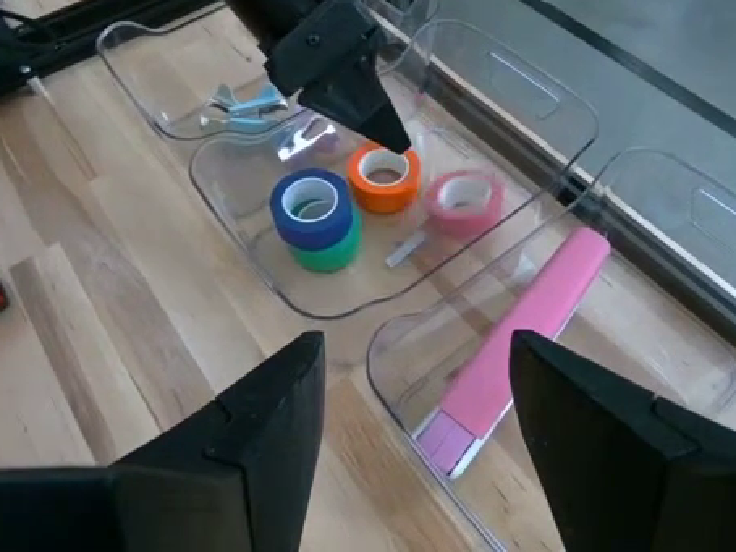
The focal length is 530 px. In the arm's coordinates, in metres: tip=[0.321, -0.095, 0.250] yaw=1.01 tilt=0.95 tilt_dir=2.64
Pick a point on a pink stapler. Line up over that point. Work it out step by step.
Pink stapler: at (453, 433)
Where the gripper would land: (421, 524)
Gap right in the image ≈ 0.020 m
Gap up in the image ≈ 0.042 m
Image right, in the arm's axes = (cos(yaw), sin(yaw)) = (cos(1.01), sin(1.01)) = (0.532, 0.847)
Image up, in the arm's axes = (-sin(yaw), cos(yaw)) = (-0.847, 0.532)
Move = gap right × image right + gap up × image up = 0.020 × (0.532, 0.847) + 0.042 × (-0.847, 0.532) = (-0.025, 0.039) m
Target = tip + move = (0.321, -0.095) + (-0.025, 0.039) = (0.296, -0.056) m
Distance to move = √((-0.025)² + 0.039²) = 0.046 m
Lined up before moving (within 0.02 m)? 0.046 ≥ 0.02, so no
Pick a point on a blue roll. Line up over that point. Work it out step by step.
Blue roll: at (309, 203)
Where the gripper would land: (421, 524)
Gap right in the image ≈ -0.077 m
Gap up in the image ≈ 0.219 m
Image right, in the arm's axes = (cos(yaw), sin(yaw)) = (cos(1.01), sin(1.01)) = (0.532, 0.847)
Image up, in the arm's axes = (-sin(yaw), cos(yaw)) = (-0.847, 0.532)
Move = gap right × image right + gap up × image up = -0.077 × (0.532, 0.847) + 0.219 × (-0.847, 0.532) = (-0.226, 0.051) m
Target = tip + move = (0.321, -0.095) + (-0.226, 0.051) = (0.095, -0.044) m
Distance to move = √((-0.226)² + 0.051²) = 0.232 m
Lined up before moving (within 0.02 m)? 0.232 ≥ 0.02, so no
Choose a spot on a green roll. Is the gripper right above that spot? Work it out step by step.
Green roll: at (324, 261)
Where the gripper would land: (421, 524)
Gap right in the image ≈ -0.068 m
Gap up in the image ≈ 0.184 m
Image right, in the arm's axes = (cos(yaw), sin(yaw)) = (cos(1.01), sin(1.01)) = (0.532, 0.847)
Image up, in the arm's axes = (-sin(yaw), cos(yaw)) = (-0.847, 0.532)
Move = gap right × image right + gap up × image up = -0.068 × (0.532, 0.847) + 0.184 × (-0.847, 0.532) = (-0.192, 0.040) m
Target = tip + move = (0.321, -0.095) + (-0.192, 0.040) = (0.129, -0.055) m
Distance to move = √((-0.192)² + 0.040²) = 0.196 m
Lined up (within 0.02 m)? 0.196 ≥ 0.02, so no
